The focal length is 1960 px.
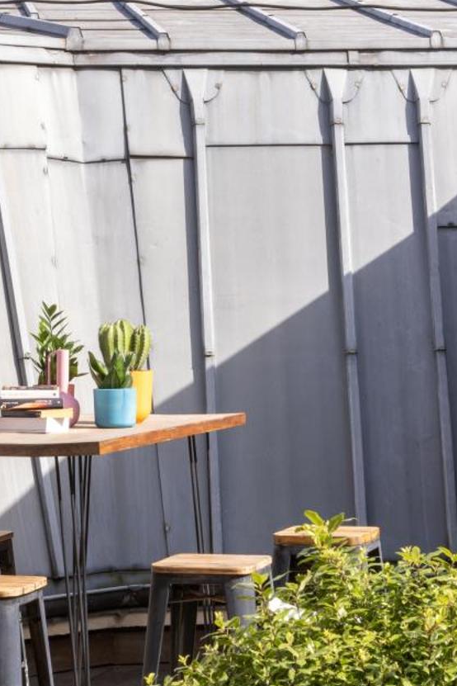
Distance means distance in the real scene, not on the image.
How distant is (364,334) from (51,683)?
394cm

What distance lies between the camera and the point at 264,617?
3.85 meters

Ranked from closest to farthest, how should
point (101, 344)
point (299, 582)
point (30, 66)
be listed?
point (299, 582)
point (101, 344)
point (30, 66)

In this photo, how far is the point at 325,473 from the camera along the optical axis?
33.9 feet

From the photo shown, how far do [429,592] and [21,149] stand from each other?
253 inches

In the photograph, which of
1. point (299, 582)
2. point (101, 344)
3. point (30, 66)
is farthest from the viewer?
point (30, 66)

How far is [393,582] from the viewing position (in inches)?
149

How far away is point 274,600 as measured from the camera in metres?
3.89

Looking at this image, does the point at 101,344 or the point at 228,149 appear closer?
the point at 101,344

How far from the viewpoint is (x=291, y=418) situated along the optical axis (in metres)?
10.3

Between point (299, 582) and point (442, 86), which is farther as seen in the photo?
point (442, 86)

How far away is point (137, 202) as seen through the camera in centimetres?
1022

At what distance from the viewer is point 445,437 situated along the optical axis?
10.5m

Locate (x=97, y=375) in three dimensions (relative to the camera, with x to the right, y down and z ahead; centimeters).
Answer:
(-48, 12, 721)

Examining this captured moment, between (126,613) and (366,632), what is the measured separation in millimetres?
6233

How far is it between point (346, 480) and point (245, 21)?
2.83 meters

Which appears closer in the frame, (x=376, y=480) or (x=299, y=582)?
(x=299, y=582)

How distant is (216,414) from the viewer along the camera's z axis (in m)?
9.06

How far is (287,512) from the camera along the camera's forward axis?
33.7 feet

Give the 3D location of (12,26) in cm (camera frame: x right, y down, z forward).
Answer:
(-119, -175, 1073)

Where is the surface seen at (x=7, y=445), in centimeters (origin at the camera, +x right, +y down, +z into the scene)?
(-73, 34, 653)

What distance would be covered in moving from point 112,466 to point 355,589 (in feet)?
20.4

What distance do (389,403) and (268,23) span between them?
2376mm
